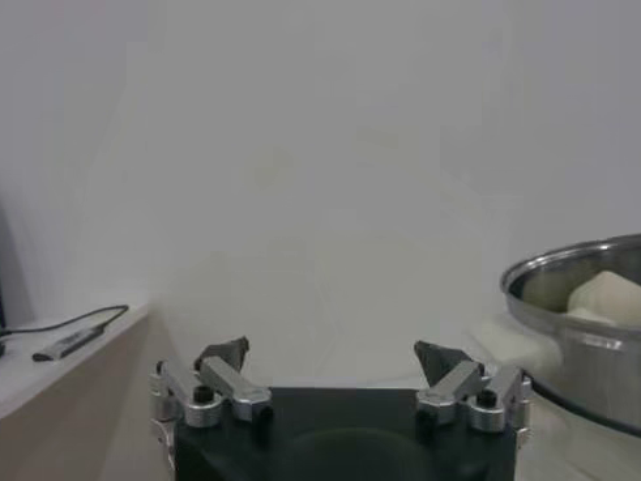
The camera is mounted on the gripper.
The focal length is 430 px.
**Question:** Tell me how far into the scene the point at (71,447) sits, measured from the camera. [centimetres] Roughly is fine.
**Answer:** approximately 73 centimetres

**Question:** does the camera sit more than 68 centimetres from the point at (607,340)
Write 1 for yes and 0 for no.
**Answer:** 0

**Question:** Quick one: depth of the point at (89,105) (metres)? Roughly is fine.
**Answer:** approximately 0.67 metres

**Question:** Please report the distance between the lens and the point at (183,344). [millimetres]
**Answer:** approximately 704 millimetres

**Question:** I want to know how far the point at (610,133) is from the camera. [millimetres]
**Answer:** approximately 653 millimetres

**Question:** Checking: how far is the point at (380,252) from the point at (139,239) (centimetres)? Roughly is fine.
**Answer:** approximately 39 centimetres

